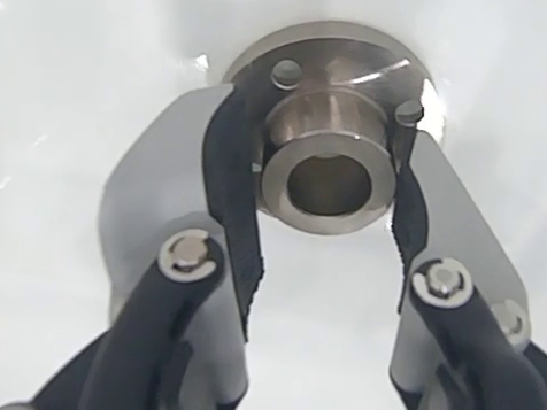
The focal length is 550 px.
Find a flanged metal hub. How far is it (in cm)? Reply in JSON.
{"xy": [325, 91], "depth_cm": 12.4}
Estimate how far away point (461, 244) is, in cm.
9.9
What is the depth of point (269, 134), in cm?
12.5
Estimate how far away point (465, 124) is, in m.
0.14
